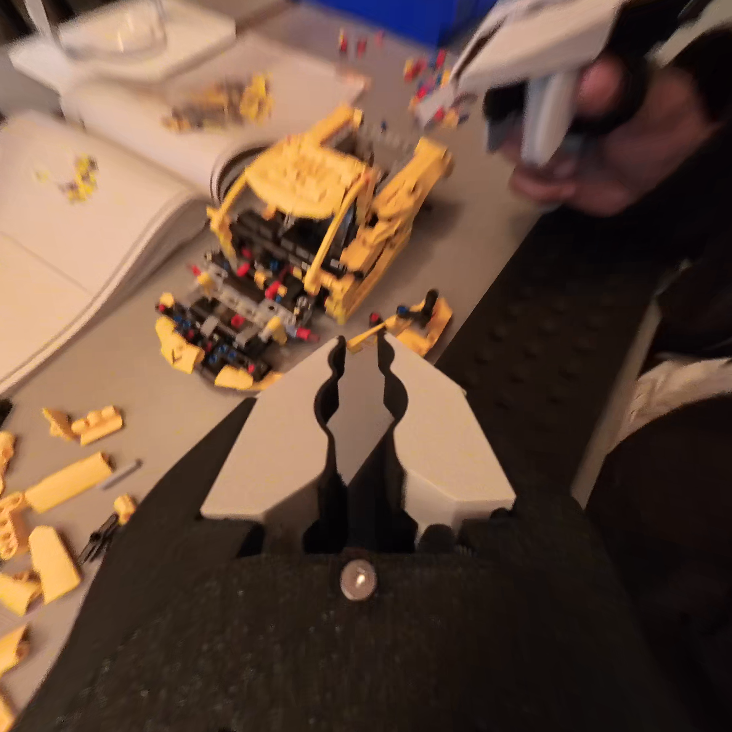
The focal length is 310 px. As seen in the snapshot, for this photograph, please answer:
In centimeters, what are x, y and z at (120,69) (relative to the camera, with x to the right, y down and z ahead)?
(-28.3, -34.1, 35.4)

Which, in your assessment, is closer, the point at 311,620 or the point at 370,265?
the point at 311,620

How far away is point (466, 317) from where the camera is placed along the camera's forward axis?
0.241 metres

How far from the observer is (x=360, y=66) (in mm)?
381

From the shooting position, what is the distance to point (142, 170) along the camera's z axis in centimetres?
25.5

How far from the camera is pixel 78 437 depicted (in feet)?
0.635

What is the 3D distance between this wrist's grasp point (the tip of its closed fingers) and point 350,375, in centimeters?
6.9

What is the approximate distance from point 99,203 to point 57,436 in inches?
7.07

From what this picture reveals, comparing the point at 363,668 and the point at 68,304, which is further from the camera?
the point at 68,304

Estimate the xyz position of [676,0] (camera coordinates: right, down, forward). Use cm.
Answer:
(12.5, -14.7, 12.4)

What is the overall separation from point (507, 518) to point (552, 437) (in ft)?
0.456

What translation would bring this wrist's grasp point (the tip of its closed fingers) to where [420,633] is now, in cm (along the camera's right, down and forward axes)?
(0.8, 5.3, -10.9)

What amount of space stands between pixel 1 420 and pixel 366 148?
1.094 ft

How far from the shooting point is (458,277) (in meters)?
0.256

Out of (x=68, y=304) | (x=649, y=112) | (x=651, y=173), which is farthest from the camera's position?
(x=68, y=304)

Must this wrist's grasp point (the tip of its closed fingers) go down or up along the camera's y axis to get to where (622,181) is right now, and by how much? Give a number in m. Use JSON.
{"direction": "up", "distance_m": 0.112}

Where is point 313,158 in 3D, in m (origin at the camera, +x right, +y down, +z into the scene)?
(-0.036, -0.140, 0.207)

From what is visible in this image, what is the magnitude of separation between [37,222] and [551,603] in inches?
15.03

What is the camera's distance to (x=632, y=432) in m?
0.203

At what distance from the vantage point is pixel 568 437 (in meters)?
0.177

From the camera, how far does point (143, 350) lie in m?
0.220

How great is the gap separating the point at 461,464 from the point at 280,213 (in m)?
0.258

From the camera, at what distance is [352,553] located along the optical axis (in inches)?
6.14

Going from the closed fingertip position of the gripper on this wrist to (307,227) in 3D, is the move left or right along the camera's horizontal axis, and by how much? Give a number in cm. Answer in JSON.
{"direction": "left", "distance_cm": 4.1}

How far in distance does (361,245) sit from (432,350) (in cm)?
9.1

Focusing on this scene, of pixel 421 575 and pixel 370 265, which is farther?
pixel 370 265

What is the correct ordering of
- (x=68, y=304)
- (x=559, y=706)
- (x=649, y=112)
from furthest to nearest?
(x=68, y=304)
(x=649, y=112)
(x=559, y=706)
